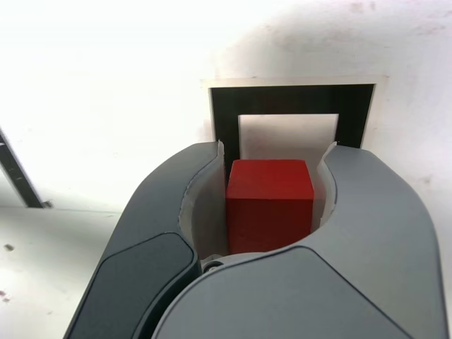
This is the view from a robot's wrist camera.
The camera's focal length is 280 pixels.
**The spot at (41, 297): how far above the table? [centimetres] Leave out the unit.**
0.0

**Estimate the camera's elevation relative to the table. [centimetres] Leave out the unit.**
16.8

